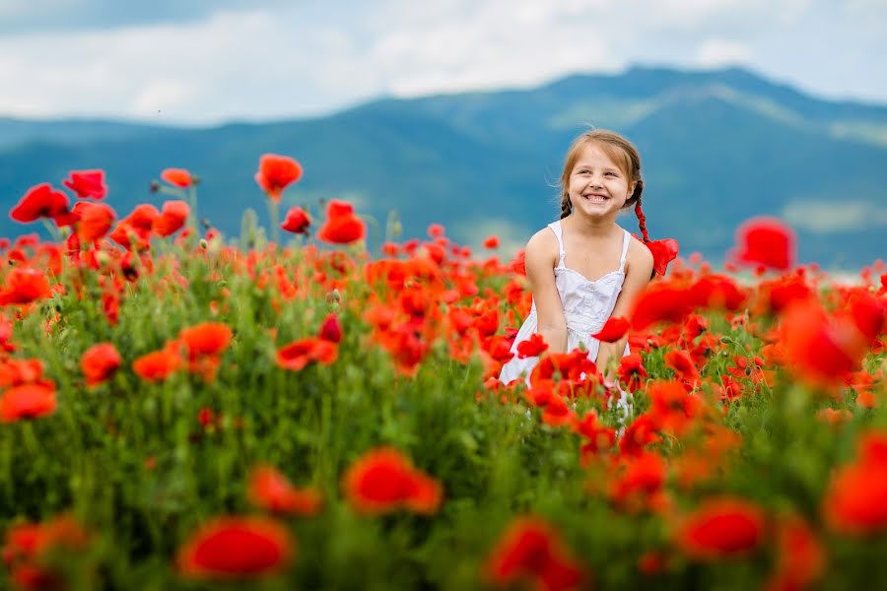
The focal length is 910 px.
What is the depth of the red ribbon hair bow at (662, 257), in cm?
447.3
